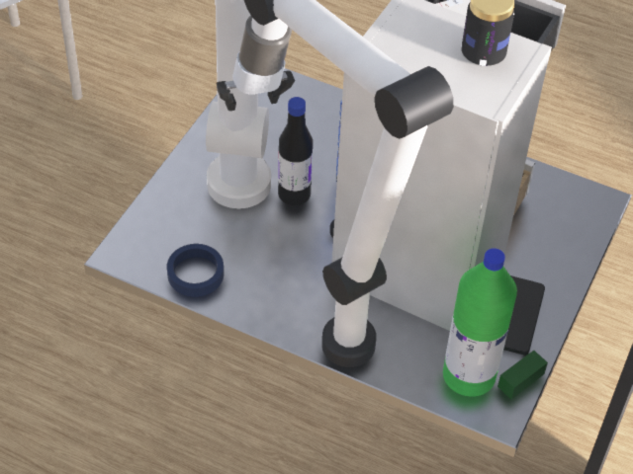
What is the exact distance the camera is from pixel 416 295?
2.216 meters

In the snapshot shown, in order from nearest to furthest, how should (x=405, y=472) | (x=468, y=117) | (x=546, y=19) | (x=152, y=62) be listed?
1. (x=468, y=117)
2. (x=546, y=19)
3. (x=405, y=472)
4. (x=152, y=62)

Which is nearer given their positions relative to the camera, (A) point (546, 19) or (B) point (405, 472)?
(A) point (546, 19)

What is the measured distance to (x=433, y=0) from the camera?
2.088 metres

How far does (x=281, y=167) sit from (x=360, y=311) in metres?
0.368

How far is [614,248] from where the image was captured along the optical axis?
11.721 feet

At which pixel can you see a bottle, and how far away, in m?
(480, 326), 2.009 m

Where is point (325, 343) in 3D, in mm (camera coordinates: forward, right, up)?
(2176, 15, -174)

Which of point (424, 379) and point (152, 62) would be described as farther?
point (152, 62)

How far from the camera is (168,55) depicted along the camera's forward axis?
3.994 m

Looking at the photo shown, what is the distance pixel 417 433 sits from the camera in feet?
10.468

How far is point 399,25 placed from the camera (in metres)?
1.963

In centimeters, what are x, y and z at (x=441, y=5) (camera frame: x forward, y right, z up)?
(202.6, 19.1, 35.3)

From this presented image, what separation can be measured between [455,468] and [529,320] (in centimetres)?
97.3

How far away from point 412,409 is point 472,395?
99 millimetres

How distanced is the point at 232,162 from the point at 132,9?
6.314ft

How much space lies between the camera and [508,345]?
2.215m

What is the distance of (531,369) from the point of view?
2.153m
